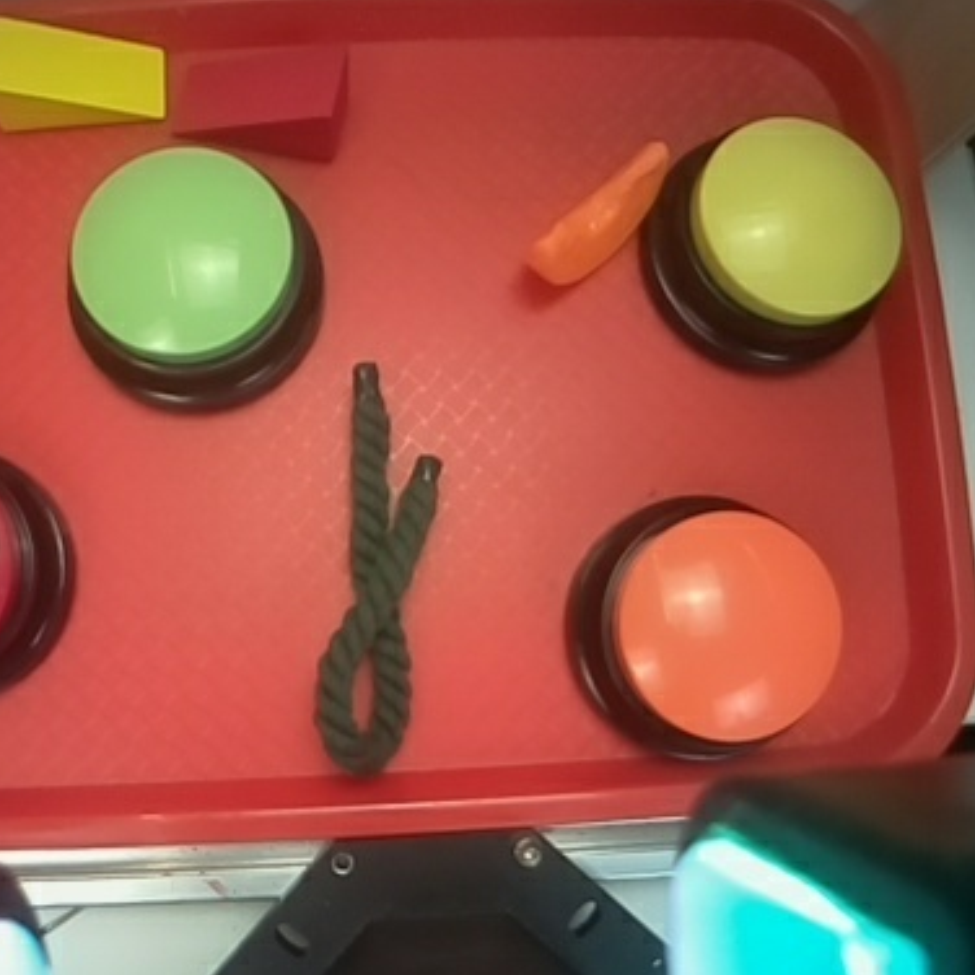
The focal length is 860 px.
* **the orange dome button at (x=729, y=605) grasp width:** 71 mm.
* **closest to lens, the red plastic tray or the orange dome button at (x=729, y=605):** The orange dome button.
